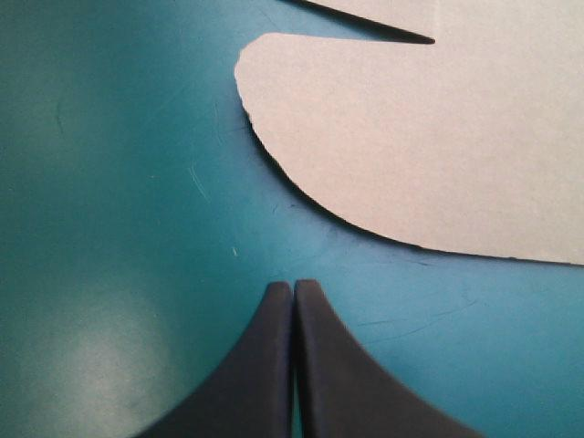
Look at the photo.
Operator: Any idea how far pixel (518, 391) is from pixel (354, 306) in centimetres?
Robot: ~7.3cm
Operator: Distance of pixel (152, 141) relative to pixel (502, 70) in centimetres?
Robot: I get 16.7cm.
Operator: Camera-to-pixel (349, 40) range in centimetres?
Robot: Roughly 21.8cm.
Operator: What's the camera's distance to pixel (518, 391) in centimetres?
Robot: Approximately 18.4cm.
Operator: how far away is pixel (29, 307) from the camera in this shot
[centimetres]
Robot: Approximately 19.2cm.
